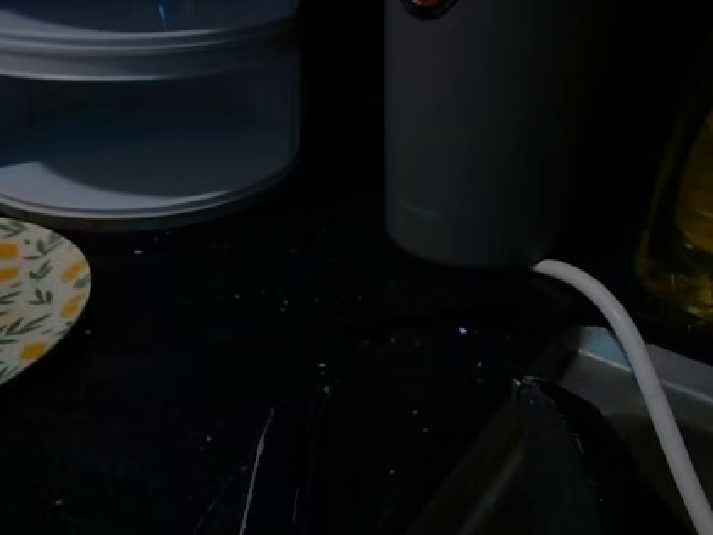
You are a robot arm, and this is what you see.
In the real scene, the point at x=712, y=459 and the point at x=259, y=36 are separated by 34.0 centimeters, point to point.
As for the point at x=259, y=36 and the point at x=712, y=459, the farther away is the point at x=259, y=36.
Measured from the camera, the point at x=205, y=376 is 30.4 centimeters away.
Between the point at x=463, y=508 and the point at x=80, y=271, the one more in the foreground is the point at x=463, y=508.
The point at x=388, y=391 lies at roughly 30.1 centimeters from the camera.
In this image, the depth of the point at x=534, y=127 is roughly 34.3 centimeters.
